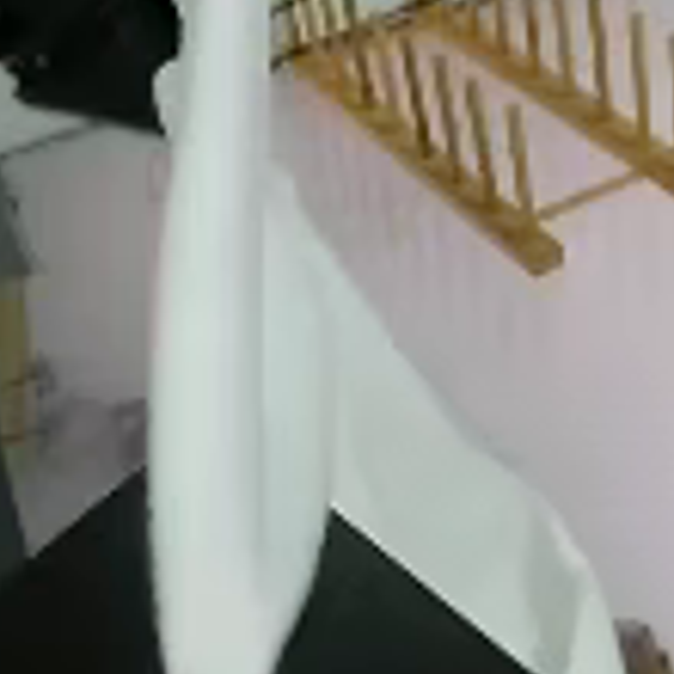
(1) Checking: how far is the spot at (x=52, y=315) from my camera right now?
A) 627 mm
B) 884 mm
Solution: B
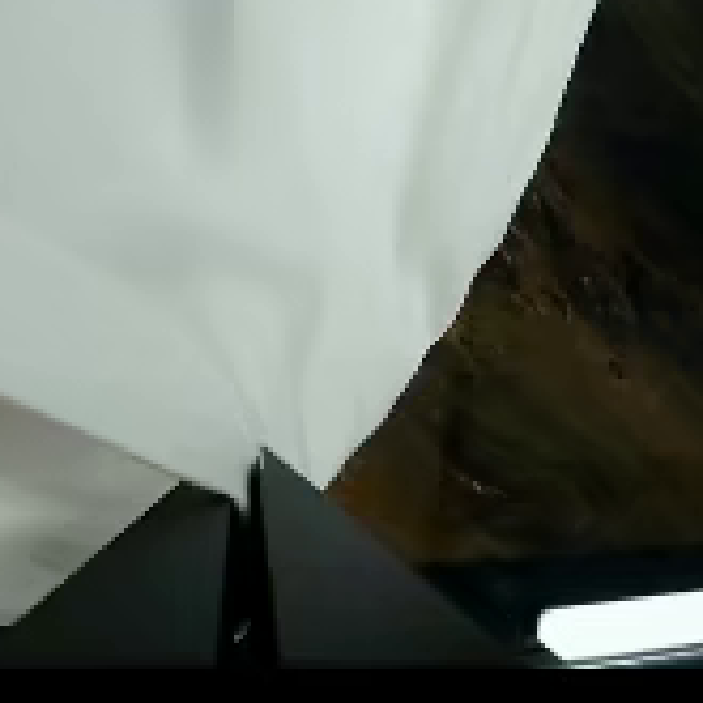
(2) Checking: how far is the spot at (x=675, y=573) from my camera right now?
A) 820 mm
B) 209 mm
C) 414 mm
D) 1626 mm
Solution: C
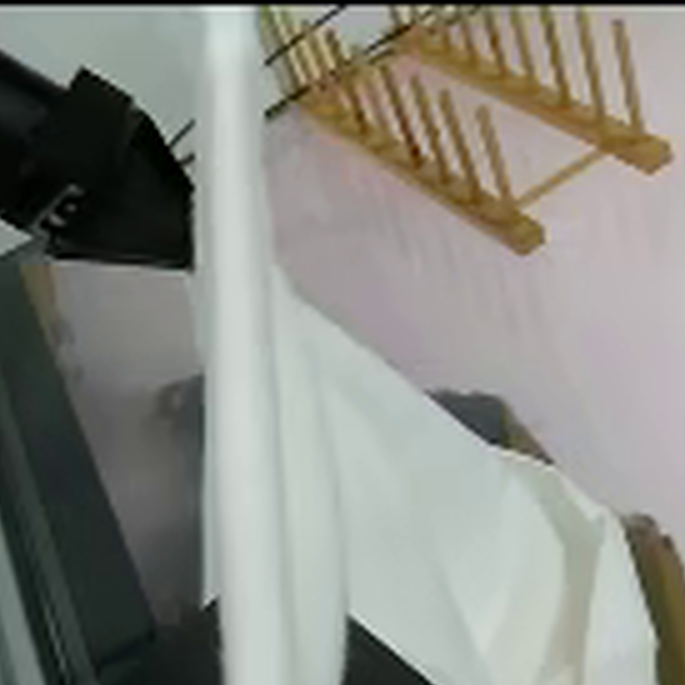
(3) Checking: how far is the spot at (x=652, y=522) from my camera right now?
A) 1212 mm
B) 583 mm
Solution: B
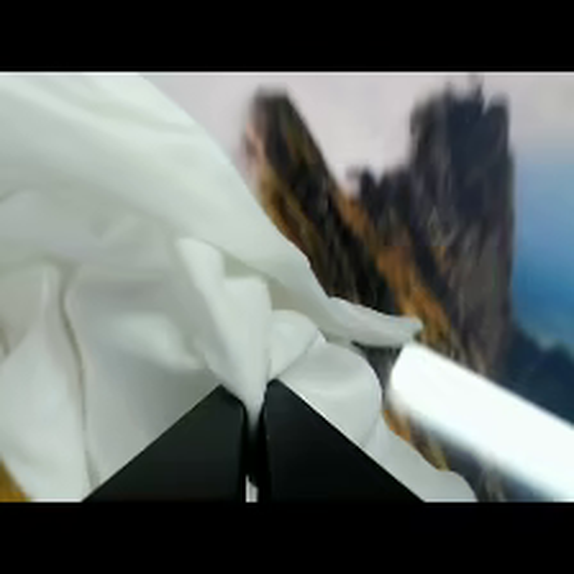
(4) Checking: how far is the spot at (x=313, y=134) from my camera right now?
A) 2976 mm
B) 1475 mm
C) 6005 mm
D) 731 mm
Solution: D
